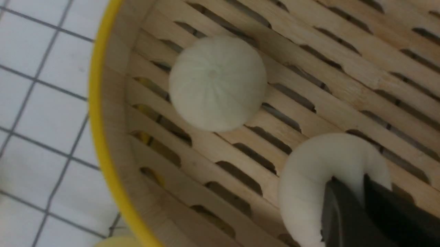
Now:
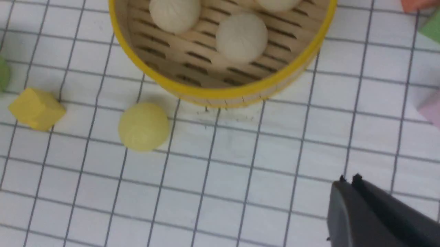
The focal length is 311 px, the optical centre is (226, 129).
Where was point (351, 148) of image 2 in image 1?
out of view
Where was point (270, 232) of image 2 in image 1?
out of view
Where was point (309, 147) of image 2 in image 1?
out of view
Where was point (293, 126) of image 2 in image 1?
out of view
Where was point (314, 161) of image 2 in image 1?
out of view
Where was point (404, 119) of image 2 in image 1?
out of view
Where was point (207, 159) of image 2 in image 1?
out of view
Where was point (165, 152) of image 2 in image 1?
out of view
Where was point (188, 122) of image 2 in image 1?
out of view
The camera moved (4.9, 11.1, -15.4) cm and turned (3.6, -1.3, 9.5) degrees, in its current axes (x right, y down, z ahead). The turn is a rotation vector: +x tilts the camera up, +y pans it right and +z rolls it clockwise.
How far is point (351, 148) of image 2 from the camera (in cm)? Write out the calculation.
Match in image 1: out of view, so can't triangulate
Depth ≈ 32.7 cm
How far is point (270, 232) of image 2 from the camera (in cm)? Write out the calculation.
Match in image 1: out of view, so can't triangulate
Depth ≈ 32.8 cm
